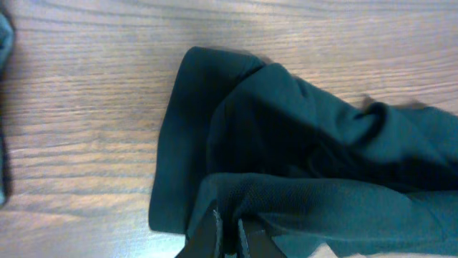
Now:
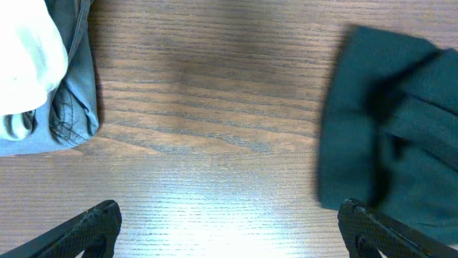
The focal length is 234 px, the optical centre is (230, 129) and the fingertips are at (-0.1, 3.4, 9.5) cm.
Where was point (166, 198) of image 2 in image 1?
out of view
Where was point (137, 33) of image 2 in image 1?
[50, 97]
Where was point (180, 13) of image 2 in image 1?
[94, 73]
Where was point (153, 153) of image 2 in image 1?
[71, 219]
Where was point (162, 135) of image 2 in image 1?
[80, 197]
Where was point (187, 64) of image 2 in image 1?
[104, 121]
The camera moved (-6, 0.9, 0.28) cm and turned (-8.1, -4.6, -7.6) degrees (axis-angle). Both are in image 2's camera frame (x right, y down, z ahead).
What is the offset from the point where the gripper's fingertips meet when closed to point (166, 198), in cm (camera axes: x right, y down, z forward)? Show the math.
In image 1: out of view, so can't triangulate
Depth ≈ 22.5 cm
Right of the camera = (x - centre x) · depth / focal length = (166 - 230) · 22.5 / 234 = -6.2 cm
Down from the camera = (y - centre y) · depth / focal length = (198 - 129) · 22.5 / 234 = 6.6 cm
From the fingertips = (right, down, depth) - fingertips = (-6.2, 6.6, 22.5) - (-0.1, 3.4, 9.5) = (-6.1, 3.2, 13.0) cm
Between the fingers? no
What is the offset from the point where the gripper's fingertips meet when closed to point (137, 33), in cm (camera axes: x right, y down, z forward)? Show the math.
In image 1: (50, 97)
Lens distortion: small
Corrected for the turn = (50, 97) rotated by (8.1, 4.6, 7.6) degrees = (80, 43)
Shift in x = 80 - 137 = -57 px
Pixels from centre = 80 - 230 = -150 px
Depth = (focal length · move right - pixels from centre · move ahead) / shift = (234 · (-6) - (-150) · 0.28) / (-57) = (-1404 - (-42)) / (-57) = -1362 / (-57) = 23.9 cm
Right of the camera = (x - centre x) · depth / focal length = (137 - 230) · 23.9 / 234 = -9.5 cm
Down from the camera = (y - centre y) · depth / focal length = (33 - 129) · 23.9 / 234 = -9.8 cm
From the fingertips = (right, down, depth) - fingertips = (-9.5, -9.8, 23.9) - (-0.1, 3.4, 9.5) = (-9.4, -13.2, 14.4) cm
Between the fingers? no
